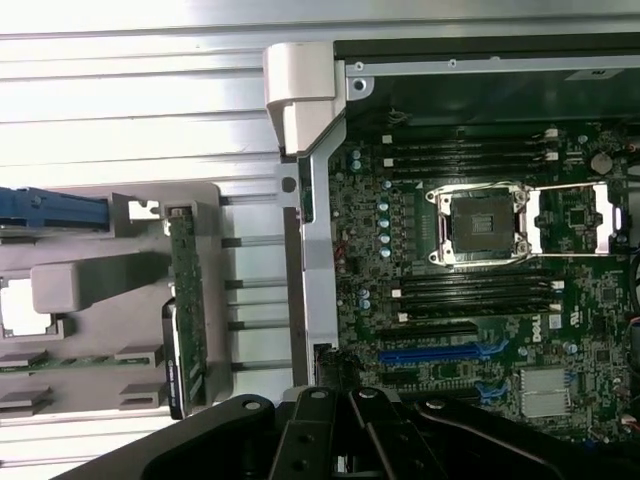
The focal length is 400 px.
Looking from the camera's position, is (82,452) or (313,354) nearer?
(313,354)

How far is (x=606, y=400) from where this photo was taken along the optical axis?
371 mm

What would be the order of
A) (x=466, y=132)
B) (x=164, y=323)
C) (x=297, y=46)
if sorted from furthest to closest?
(x=466, y=132) → (x=164, y=323) → (x=297, y=46)

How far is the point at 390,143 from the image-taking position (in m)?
0.342

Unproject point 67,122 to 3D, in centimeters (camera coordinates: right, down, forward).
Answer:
(-23.6, -11.5, 36.6)

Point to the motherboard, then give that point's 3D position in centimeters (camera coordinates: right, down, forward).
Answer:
(481, 301), at (14.9, 5.2, 36.0)

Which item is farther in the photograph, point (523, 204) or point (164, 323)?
point (523, 204)

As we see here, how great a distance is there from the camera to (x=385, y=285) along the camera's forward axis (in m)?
0.354

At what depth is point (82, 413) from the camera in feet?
1.227

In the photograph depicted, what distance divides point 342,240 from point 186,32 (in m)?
0.243

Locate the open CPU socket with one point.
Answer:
[485, 226]

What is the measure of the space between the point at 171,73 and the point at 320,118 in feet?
0.758

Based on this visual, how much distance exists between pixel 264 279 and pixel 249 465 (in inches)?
11.06

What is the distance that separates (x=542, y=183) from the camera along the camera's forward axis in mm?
359

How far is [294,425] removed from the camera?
3.54 inches

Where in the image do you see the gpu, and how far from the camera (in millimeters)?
(187, 316), 310 millimeters

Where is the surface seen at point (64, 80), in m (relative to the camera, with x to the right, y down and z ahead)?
(-0.238, -0.153, 0.364)

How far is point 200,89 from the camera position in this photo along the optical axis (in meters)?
0.367

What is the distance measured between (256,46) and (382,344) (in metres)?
0.301

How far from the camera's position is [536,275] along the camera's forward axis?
0.360m
